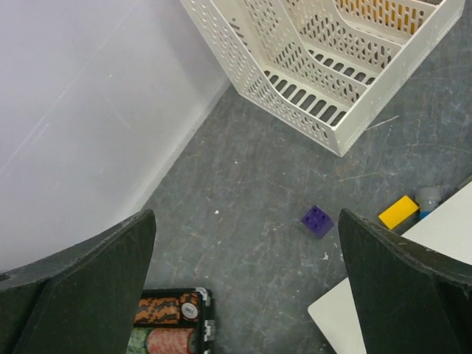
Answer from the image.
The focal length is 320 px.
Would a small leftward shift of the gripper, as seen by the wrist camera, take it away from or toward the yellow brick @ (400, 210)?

Away from

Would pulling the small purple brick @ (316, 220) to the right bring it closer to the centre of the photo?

No

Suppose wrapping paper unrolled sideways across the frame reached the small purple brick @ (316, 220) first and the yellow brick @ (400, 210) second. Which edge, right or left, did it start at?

Left

